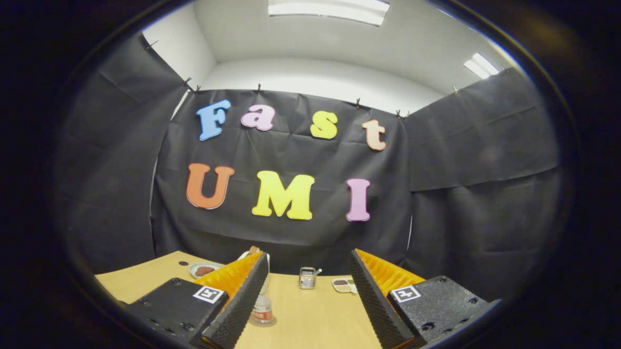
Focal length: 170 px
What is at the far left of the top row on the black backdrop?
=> It is a blue letter F.
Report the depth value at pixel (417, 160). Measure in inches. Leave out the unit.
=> 43.5
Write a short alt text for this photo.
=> A wide-angle view from a gripper facing a wooden table and a black curtain with colourful letters spelling "Fast UMI".
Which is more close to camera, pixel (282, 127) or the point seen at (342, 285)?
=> point seen at (342, 285)
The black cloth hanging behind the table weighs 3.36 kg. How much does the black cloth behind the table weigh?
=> 3.36 kg
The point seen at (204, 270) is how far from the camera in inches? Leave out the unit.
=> 23.6
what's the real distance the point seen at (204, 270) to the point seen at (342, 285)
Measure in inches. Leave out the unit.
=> 27.3
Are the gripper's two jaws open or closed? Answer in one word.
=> Open
